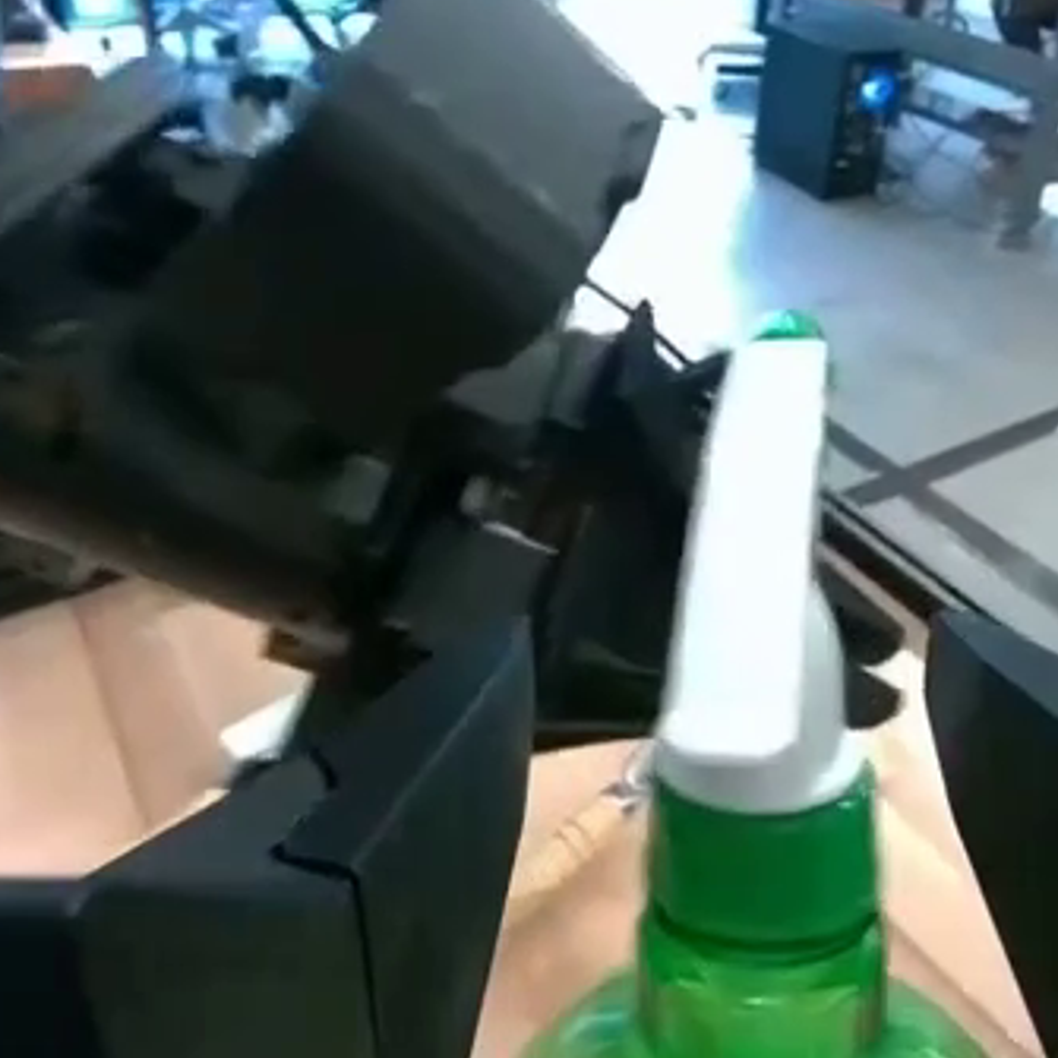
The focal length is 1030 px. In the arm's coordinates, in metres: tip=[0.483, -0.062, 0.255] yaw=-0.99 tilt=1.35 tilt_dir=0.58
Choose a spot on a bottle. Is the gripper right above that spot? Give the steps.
Bottle: at (756, 986)
Going straight down, the gripper lands at: (754, 664)
Offset right in the image ≈ 0.001 m
Offset up in the image ≈ -0.014 m
Image right, in the arm's axes = (cos(yaw), sin(yaw)) = (cos(-0.99), sin(-0.99)) = (0.549, -0.836)
Image up, in the arm's axes = (-sin(yaw), cos(yaw)) = (0.836, 0.549)
Move = offset right × image right + offset up × image up = 0.001 × (0.549, -0.836) + (-0.014) × (0.836, 0.549) = (-0.011, -0.009) m
Target = tip + move = (0.483, -0.062) + (-0.011, -0.009) = (0.472, -0.071) m
Distance to move = √((-0.011)² + (-0.009)²) = 0.014 m
Lined up (within 0.02 m)? 0.014 < 0.02, so yes
